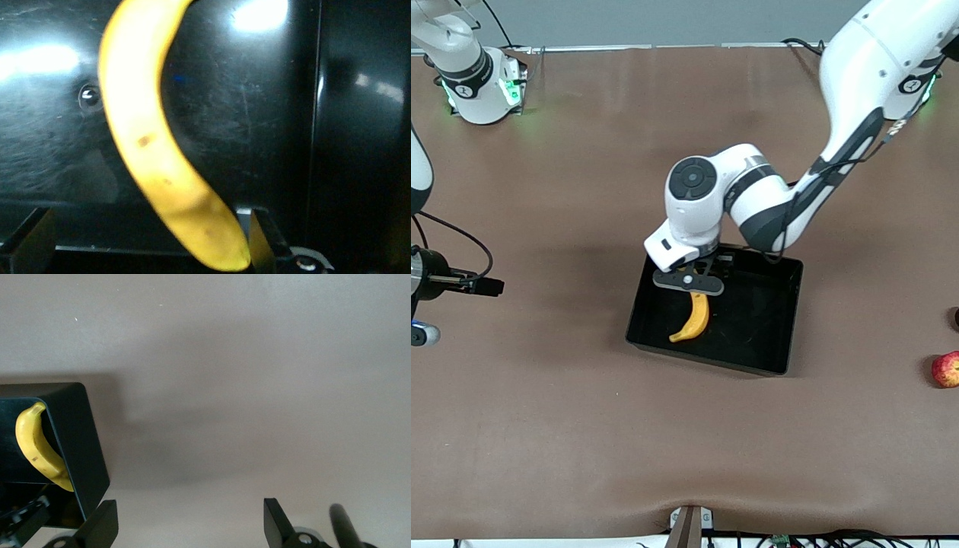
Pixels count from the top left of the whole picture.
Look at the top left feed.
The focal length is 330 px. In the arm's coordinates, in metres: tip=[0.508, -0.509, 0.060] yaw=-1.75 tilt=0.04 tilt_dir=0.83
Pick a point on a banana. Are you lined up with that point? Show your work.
Banana: pixel (158, 124)
Where the gripper would land: (156, 209)
Offset right in the image ≈ 0.004 m
Offset up in the image ≈ 0.047 m
Image right, in the arm's axes = (cos(yaw), sin(yaw)) = (cos(-1.75), sin(-1.75)) = (-0.178, -0.984)
Image up, in the arm's axes = (-sin(yaw), cos(yaw)) = (0.984, -0.178)
Move = offset right × image right + offset up × image up = 0.004 × (-0.178, -0.984) + 0.047 × (0.984, -0.178) = (0.046, -0.012) m
New position = tip + move = (0.508, -0.509) + (0.046, -0.012) = (0.554, -0.521) m
Distance to move = √(0.046² + (-0.012)²) = 0.048 m
Lined up (within 0.02 m)? 0.048 ≥ 0.02, so no
